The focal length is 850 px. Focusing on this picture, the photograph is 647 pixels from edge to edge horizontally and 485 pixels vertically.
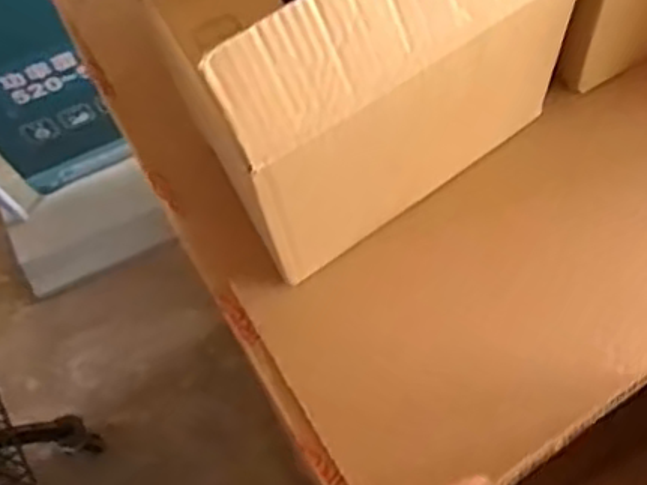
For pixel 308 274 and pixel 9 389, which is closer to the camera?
pixel 308 274

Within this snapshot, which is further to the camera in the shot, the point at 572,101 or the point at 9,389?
the point at 9,389

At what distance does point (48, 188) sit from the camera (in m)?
1.420

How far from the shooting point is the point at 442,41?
0.450 metres

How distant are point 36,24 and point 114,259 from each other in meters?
0.419

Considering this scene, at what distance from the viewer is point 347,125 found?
449 mm

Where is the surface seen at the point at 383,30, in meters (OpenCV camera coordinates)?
(0.032, -0.107, 0.431)

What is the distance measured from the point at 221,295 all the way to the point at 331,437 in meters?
0.126

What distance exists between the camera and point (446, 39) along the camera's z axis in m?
0.451

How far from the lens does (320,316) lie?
554 millimetres

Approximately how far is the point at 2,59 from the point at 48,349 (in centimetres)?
47.5

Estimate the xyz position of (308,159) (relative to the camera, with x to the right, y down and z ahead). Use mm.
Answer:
(-6, -43, 453)

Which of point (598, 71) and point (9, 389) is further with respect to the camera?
point (9, 389)

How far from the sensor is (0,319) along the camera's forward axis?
1.414 metres

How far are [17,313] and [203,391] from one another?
12.79 inches

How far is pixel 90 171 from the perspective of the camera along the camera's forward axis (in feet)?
4.723

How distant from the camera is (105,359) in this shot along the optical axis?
4.571 feet

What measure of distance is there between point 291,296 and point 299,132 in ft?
0.536

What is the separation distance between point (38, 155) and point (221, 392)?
0.451 m

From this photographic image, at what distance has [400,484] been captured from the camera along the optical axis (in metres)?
0.510

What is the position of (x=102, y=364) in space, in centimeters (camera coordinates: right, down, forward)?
(-34.2, 19.3, 139.3)
